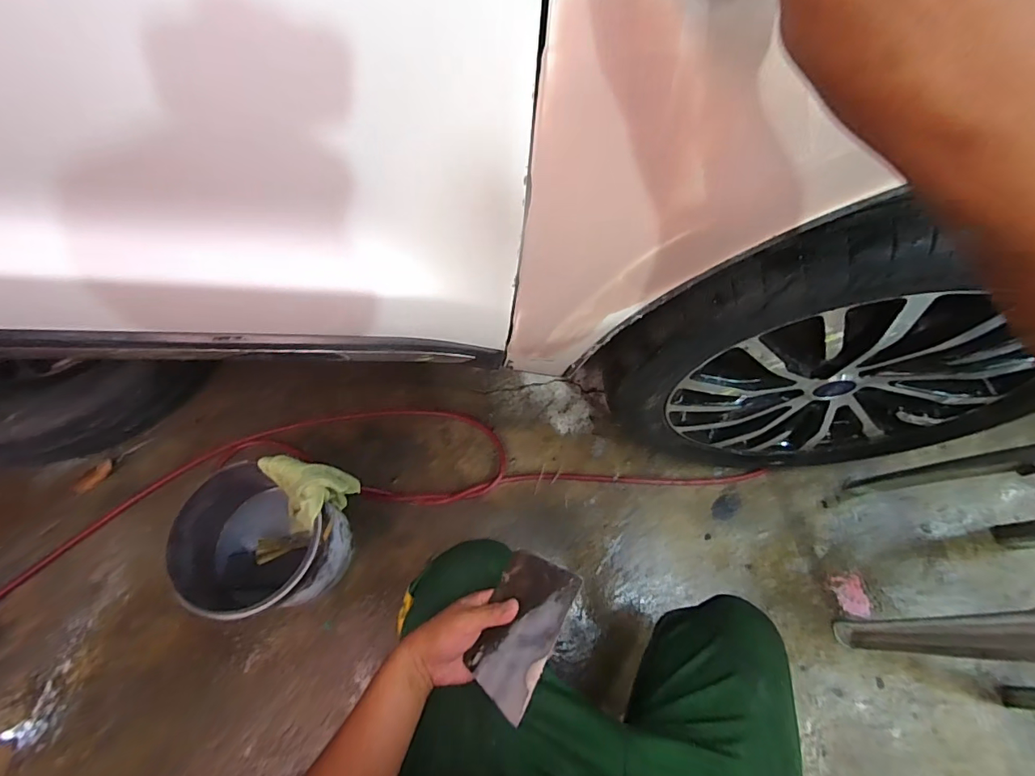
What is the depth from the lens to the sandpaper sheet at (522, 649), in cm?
49.5
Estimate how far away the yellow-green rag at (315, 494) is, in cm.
83.4
